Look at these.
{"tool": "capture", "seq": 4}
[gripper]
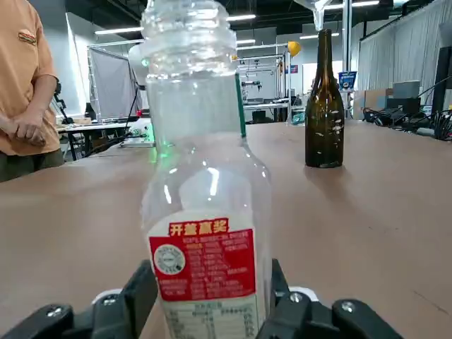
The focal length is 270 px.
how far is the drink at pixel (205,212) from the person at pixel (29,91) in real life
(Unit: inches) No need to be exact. roughly 47 in
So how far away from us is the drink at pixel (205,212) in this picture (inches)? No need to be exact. About 4 in.
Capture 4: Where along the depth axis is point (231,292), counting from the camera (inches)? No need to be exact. The depth is 4 in.
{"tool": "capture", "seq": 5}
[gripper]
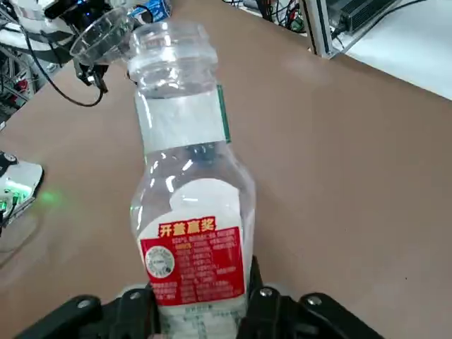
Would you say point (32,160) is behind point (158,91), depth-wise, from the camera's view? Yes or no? yes
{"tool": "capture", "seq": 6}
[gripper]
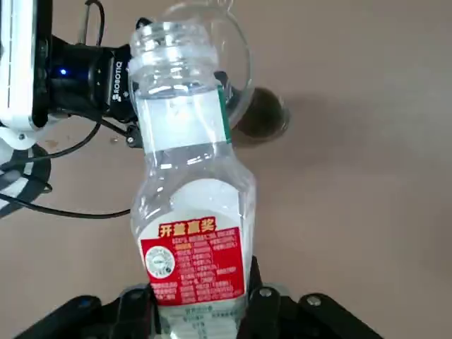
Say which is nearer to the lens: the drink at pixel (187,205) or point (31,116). That would be the drink at pixel (187,205).
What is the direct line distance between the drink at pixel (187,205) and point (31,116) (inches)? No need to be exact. About 8 in apart.
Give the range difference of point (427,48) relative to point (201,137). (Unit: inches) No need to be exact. The gap is 14 in.
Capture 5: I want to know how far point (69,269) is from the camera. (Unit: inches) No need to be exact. About 29 in.
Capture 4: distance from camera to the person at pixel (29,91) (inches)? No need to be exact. 39 in from the camera.
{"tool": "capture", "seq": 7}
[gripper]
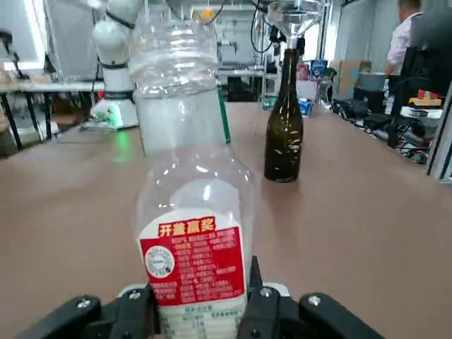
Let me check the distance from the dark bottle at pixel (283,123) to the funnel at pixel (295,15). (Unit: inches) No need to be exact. That's roughly 8 in.
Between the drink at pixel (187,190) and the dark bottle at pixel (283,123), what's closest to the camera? The drink is nearer.
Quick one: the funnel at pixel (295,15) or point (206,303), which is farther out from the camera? I think the funnel at pixel (295,15).
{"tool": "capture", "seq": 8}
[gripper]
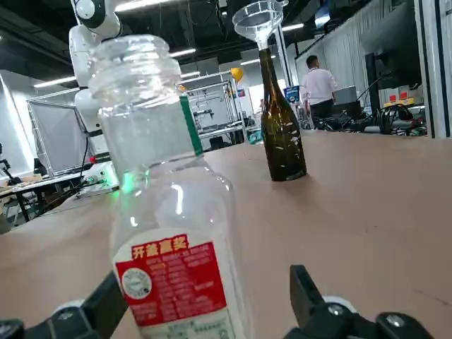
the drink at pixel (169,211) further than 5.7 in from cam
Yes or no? no
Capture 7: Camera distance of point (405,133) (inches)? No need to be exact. Around 40 in.
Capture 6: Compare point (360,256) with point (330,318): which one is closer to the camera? Point (330,318) is in front.
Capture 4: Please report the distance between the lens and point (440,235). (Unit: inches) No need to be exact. About 12 in.
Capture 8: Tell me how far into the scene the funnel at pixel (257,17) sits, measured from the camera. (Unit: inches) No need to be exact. About 23 in from the camera.
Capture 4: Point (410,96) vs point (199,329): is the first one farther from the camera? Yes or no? yes
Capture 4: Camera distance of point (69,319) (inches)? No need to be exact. It's roughly 4 in from the lens.
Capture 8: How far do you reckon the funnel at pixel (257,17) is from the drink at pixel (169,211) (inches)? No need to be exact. 24 in or so.
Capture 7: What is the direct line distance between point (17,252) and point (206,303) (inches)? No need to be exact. 18 in or so.
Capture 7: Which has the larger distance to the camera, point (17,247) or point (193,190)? point (17,247)
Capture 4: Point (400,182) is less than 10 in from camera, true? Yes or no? no
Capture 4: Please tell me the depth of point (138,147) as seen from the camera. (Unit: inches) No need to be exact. It's 45 in away.
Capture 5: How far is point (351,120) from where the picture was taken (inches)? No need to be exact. Point (351,120) sits about 23 in away.
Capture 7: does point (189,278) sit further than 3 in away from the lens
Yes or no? yes
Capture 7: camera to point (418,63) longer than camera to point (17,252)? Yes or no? yes
